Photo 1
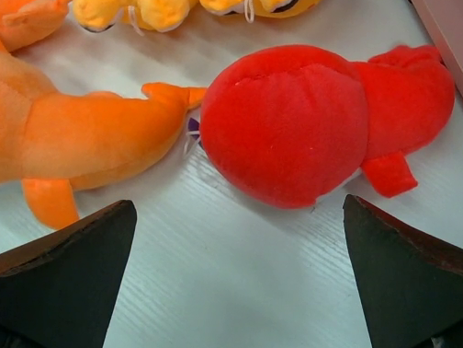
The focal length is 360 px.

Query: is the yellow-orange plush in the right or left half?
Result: left
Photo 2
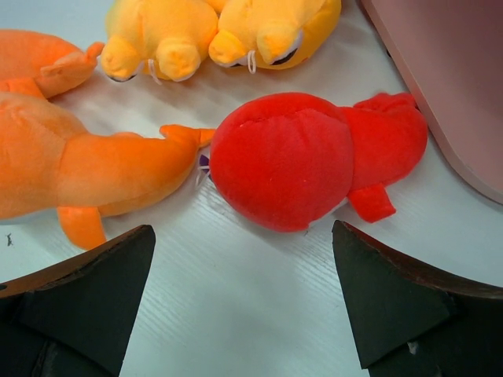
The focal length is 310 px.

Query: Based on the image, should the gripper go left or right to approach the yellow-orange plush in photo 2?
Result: left
